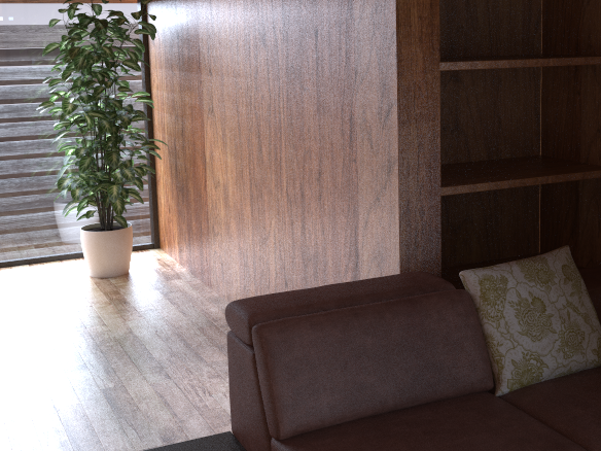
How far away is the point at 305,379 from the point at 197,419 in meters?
0.98

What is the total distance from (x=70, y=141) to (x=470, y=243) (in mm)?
2560

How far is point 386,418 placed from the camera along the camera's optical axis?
2261mm

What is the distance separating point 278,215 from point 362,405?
1.48 metres

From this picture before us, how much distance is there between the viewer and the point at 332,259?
3195 mm

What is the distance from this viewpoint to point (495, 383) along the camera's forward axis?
2.43 metres

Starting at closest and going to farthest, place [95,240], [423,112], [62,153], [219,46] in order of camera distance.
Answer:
1. [423,112]
2. [219,46]
3. [95,240]
4. [62,153]

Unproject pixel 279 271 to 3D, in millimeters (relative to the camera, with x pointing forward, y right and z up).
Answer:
(3704, -82, -183)

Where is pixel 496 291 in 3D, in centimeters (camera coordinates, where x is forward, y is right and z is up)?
(247, 54, -18)

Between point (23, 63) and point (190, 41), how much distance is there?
3.73 ft

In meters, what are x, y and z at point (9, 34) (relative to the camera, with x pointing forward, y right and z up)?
(5.05, -1.56, 1.03)

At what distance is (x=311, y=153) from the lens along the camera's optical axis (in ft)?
10.7

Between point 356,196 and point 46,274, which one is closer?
point 356,196

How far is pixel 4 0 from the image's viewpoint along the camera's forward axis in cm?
501

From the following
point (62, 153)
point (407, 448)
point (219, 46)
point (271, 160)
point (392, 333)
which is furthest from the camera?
point (62, 153)

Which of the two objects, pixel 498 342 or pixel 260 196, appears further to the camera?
pixel 260 196

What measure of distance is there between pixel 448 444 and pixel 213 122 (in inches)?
99.6

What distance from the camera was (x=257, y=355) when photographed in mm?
2261

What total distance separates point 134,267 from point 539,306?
3.09 metres

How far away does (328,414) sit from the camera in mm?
2226

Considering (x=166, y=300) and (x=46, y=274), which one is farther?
(x=46, y=274)

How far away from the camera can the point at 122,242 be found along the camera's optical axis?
491cm

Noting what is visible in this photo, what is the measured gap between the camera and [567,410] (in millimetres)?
2252
